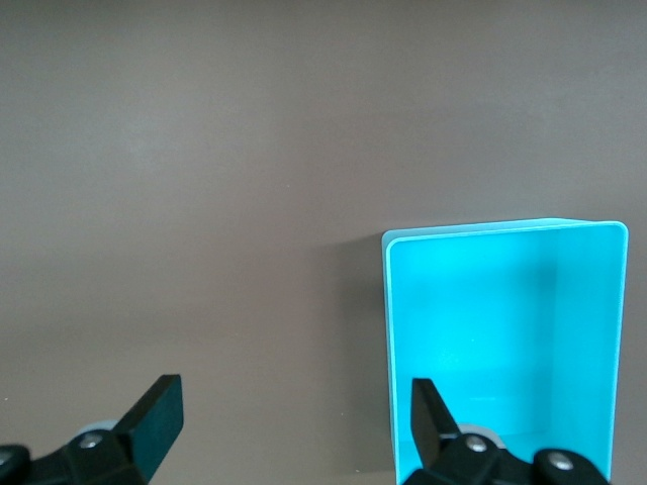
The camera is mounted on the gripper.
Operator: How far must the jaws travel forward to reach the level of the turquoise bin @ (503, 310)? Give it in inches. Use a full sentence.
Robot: The remaining forward travel before the fingers are even with the turquoise bin @ (503, 310) is 13.3 in.
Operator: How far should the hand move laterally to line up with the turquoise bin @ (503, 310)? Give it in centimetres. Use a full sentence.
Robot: The lateral offset of the turquoise bin @ (503, 310) from the gripper fingertips is 24.6 cm to the right.
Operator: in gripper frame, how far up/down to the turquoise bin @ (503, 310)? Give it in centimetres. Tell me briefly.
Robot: Move the gripper 6.7 cm down.
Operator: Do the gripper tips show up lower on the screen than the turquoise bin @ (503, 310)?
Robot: Yes.
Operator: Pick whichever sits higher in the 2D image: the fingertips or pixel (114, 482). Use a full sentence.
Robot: In the 2D image, the fingertips appear higher than pixel (114, 482).
